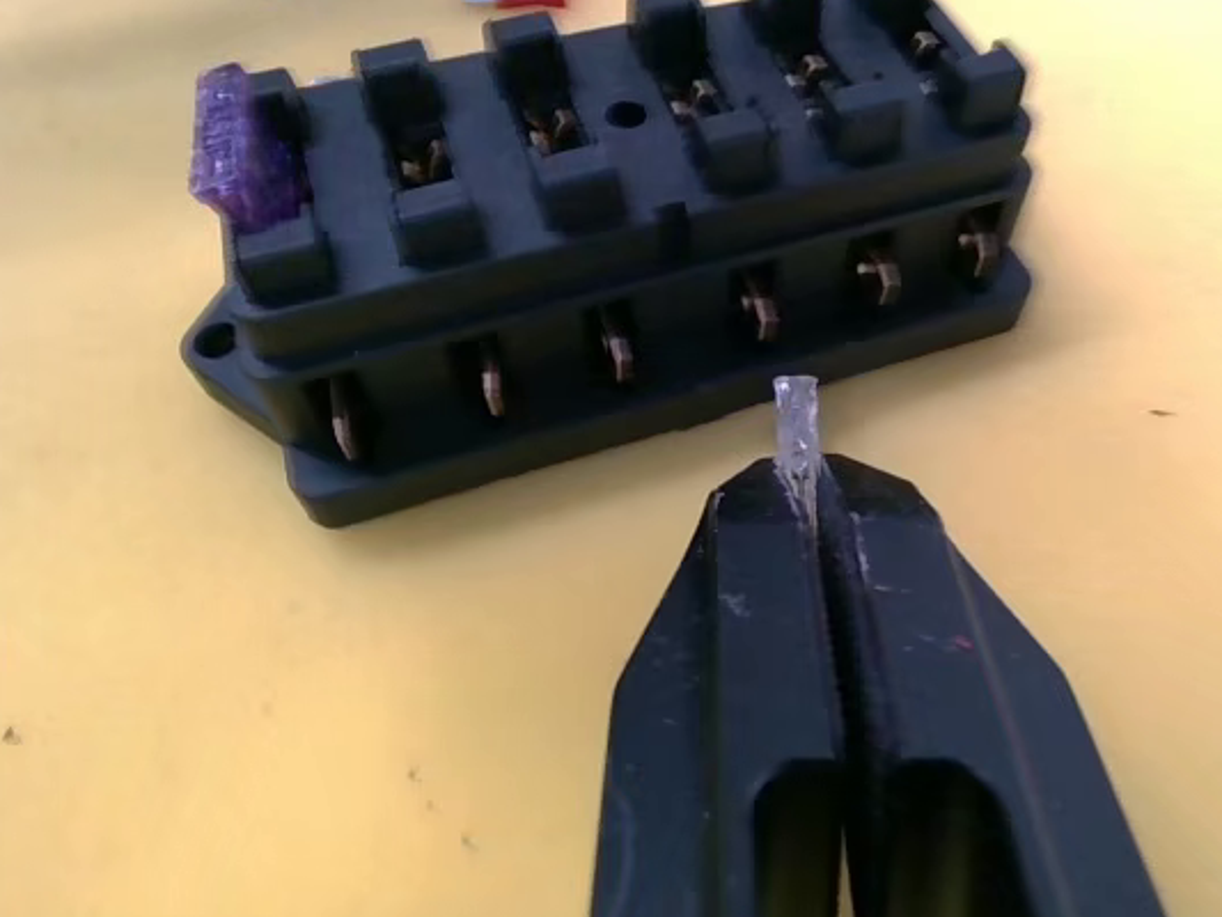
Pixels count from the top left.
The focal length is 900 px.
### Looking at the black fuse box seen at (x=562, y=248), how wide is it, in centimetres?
5.3 centimetres

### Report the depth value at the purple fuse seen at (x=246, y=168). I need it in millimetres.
95 millimetres

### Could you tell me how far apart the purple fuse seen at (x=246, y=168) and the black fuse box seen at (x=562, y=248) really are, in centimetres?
3.5 centimetres

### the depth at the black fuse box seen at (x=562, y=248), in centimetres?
9.9 centimetres

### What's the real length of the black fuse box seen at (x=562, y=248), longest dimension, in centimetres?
10.9 centimetres

